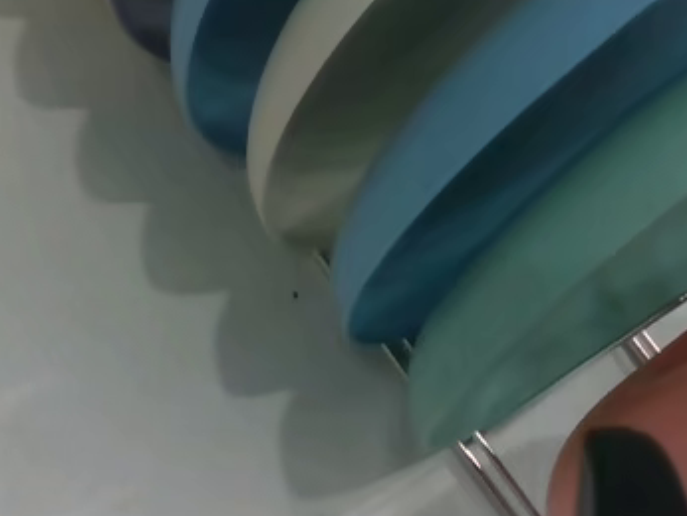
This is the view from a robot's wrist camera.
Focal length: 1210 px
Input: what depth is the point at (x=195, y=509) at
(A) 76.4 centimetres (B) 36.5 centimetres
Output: B
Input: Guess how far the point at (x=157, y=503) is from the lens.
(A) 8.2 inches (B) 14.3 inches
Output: B
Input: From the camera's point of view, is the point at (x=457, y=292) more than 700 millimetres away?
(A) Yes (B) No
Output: B
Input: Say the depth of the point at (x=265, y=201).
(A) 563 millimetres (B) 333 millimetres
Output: B
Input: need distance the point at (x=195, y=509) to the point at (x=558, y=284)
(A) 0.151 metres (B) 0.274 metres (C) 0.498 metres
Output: A
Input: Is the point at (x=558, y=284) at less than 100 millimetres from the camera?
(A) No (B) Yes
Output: A
